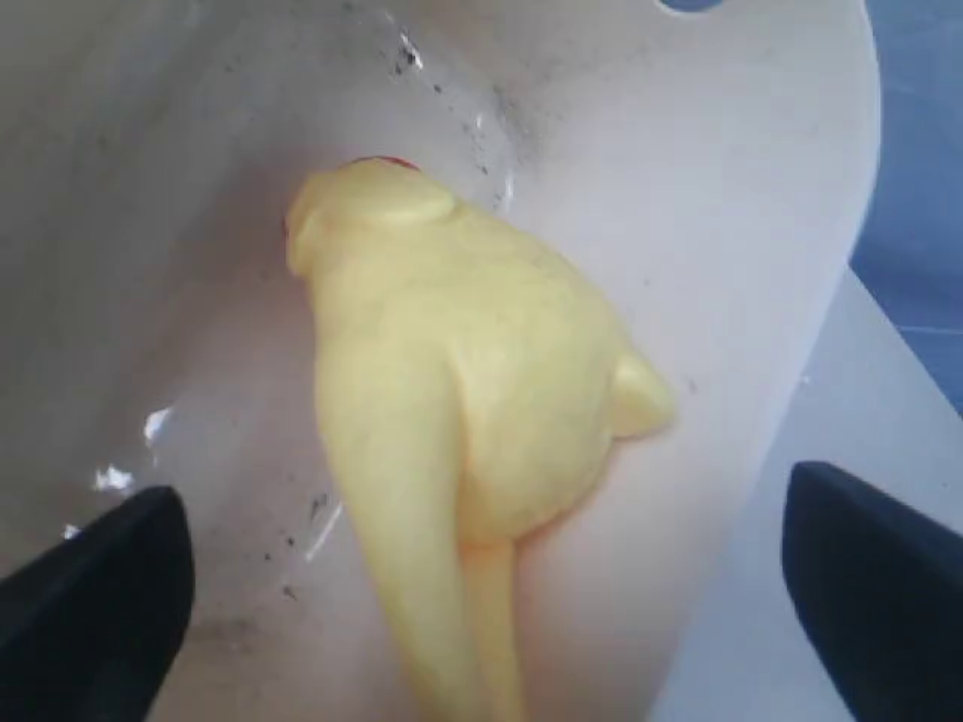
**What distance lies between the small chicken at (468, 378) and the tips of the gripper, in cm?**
6.3 cm.

